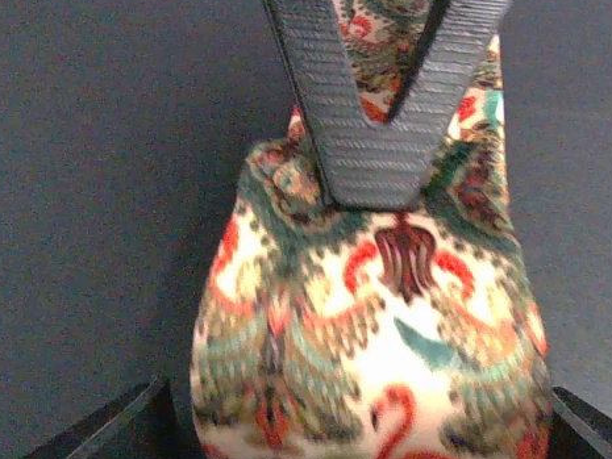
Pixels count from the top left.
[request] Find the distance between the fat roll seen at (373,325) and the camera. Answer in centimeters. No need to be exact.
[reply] I'd say 8 centimeters.
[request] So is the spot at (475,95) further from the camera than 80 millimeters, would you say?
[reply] yep
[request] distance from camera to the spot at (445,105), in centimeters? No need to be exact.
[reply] I'd say 9 centimeters.
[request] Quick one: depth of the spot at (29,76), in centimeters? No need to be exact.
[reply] I'd say 16 centimeters.
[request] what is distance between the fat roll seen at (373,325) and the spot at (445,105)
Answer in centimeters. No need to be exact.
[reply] 4 centimeters or so.
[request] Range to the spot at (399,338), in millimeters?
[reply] Looks like 77 millimeters.
